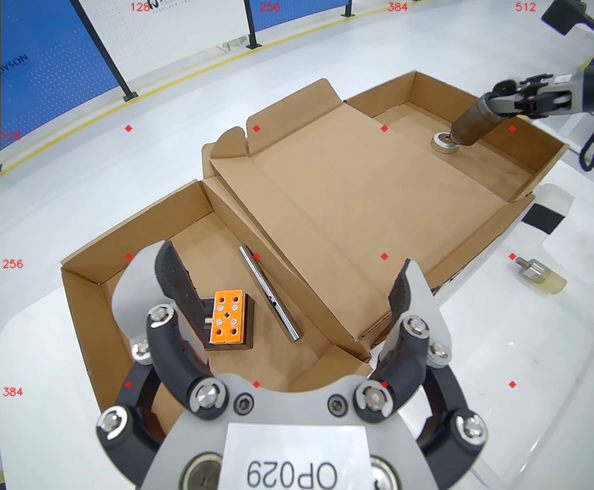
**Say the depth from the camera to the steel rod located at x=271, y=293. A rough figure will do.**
286mm

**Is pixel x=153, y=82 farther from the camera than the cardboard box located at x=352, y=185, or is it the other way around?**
Pixel x=153, y=82

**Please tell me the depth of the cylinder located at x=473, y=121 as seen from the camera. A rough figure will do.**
333mm

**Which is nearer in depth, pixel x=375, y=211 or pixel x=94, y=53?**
Pixel x=375, y=211

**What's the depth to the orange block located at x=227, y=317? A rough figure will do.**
237mm

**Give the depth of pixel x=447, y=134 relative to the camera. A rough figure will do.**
413mm

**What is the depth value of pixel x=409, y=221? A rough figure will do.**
269mm

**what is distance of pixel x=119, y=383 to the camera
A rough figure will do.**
227mm

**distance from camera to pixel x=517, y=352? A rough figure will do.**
238mm

